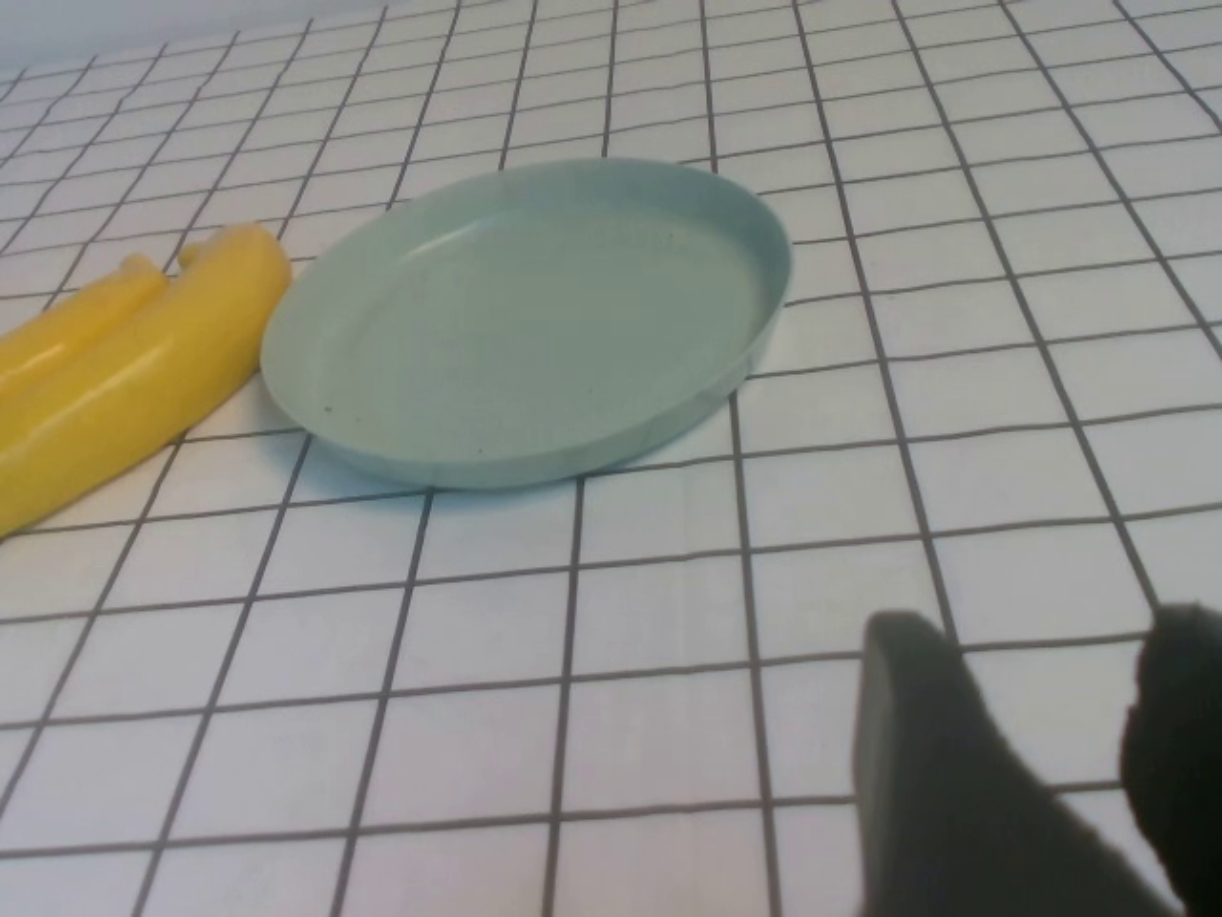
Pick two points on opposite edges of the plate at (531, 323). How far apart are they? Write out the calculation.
Real span ≈ 18.8 cm
Edges: (266, 377), (787, 273)
Span in the image = √((787 - 266)² + (377 - 273)²) = 531 px
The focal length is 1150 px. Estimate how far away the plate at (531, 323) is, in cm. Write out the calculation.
Distance from the camera = focal length × real span / span in the image = 1150 × 18.8 / 531 = 40.7 cm
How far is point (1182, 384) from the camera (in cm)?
35.1
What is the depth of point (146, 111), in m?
0.689
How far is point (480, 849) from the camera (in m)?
0.271
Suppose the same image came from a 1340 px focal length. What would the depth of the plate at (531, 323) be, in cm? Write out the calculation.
Distance from the camera = focal length × real span / span in the image = 1340 × 18.8 / 531 = 47.4 cm
